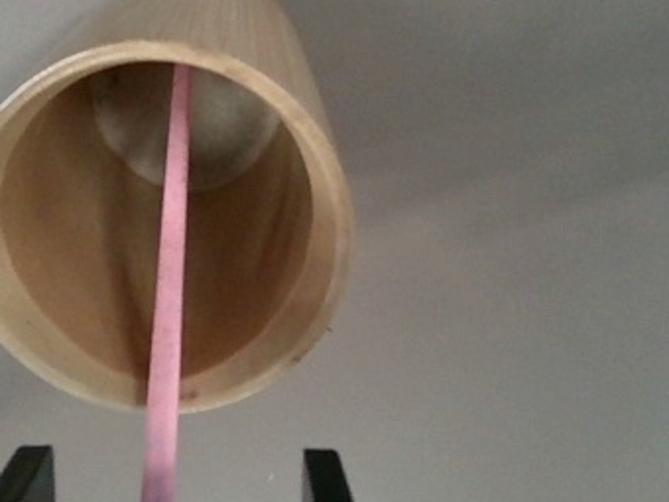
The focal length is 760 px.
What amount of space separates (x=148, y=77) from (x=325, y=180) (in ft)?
0.411

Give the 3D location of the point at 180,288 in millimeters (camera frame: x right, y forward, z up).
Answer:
(-37, 178, -9)

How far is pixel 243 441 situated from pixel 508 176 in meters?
0.161

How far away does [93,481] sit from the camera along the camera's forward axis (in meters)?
0.342

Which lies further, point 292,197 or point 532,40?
point 532,40

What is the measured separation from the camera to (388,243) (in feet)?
0.984

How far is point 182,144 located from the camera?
20.0 centimetres

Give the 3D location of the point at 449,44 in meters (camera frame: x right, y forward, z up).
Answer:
(0.039, 0.266, 0.071)

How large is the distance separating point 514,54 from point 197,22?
0.150 m

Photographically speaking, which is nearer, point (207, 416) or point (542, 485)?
point (207, 416)

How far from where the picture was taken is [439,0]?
25.9 cm

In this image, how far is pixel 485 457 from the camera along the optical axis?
357 mm

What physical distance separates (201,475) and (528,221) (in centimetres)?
18.1

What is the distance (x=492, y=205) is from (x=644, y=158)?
57 mm

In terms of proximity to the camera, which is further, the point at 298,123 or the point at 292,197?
the point at 292,197

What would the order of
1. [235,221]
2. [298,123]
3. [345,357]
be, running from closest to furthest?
[298,123]
[235,221]
[345,357]

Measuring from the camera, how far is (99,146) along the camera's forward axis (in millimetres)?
244

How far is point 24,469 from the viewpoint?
0.141m

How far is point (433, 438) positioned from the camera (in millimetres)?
348

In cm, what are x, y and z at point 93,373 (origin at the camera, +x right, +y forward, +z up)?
(-5.4, 16.6, -2.7)

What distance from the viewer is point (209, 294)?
203mm

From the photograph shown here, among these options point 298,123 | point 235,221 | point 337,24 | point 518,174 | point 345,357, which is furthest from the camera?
point 345,357

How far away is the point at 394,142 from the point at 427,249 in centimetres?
4.7
